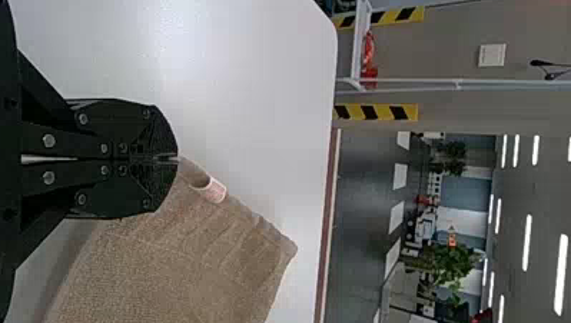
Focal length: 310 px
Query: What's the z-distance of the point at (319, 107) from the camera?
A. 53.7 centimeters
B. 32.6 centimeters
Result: A
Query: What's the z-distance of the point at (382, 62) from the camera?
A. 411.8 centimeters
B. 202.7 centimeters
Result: B
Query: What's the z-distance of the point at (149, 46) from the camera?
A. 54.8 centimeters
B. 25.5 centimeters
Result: B
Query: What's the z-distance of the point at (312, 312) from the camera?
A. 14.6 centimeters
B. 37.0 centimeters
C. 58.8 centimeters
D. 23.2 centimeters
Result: C
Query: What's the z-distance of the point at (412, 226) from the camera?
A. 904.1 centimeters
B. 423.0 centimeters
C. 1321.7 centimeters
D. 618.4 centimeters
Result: A
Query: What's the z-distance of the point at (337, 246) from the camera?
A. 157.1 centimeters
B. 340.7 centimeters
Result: B
